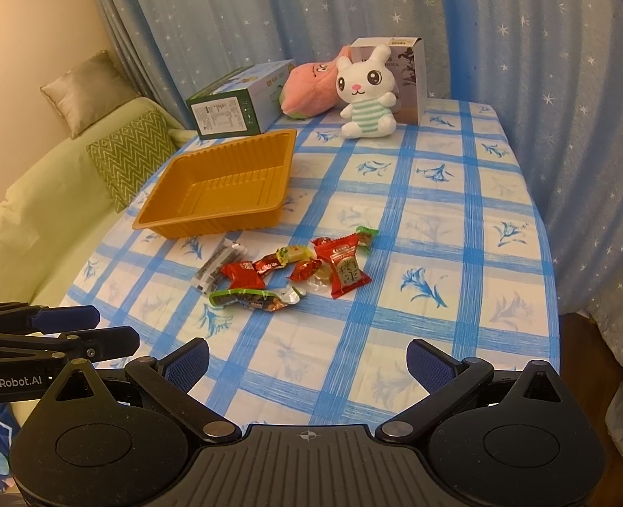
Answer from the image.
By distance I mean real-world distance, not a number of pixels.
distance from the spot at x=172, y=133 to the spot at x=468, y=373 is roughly 64.5 inches
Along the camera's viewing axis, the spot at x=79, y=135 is 42.7 inches out.
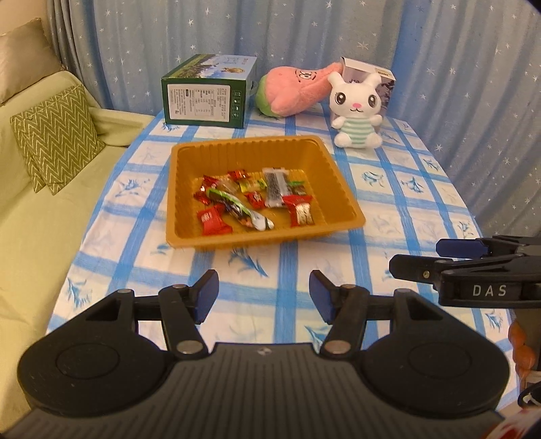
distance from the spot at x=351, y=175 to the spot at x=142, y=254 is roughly 16.5 inches
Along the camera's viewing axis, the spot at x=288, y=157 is 18.4 inches out.
